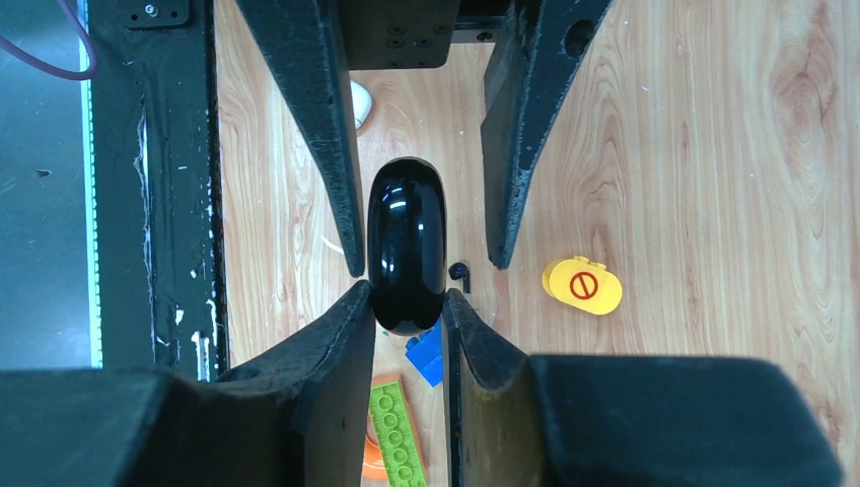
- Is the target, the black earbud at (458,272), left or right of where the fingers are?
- right
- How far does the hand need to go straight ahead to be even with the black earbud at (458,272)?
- 155 millimetres
